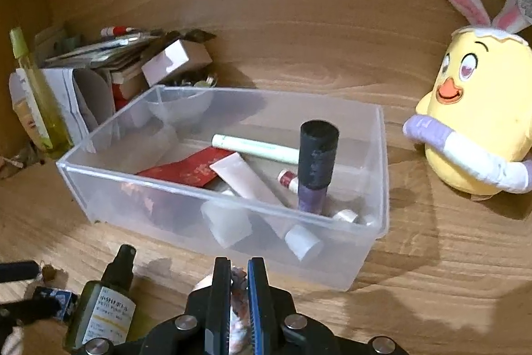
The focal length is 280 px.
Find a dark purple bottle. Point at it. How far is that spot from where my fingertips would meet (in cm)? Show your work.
Where the fingertips would meet: pixel (236, 275), depth ≈ 12.9 cm
Dark purple bottle: pixel (320, 135), depth ≈ 17.0 cm
Forward = object depth - fingertip depth = 17.0 - 12.9 = 4.1 cm
Right of the fingertips ≈ 5.3 cm
Down from the fingertips ≈ -7.5 cm
Distance = √(forward² + right² + down²) = √(4.1² + 5.3² + (-7.5)²) = 10.1 cm
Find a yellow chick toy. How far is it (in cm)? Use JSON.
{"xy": [475, 152], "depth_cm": 16.4}
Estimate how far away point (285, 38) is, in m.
0.327
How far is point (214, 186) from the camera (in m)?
0.283
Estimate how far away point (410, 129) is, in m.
0.238
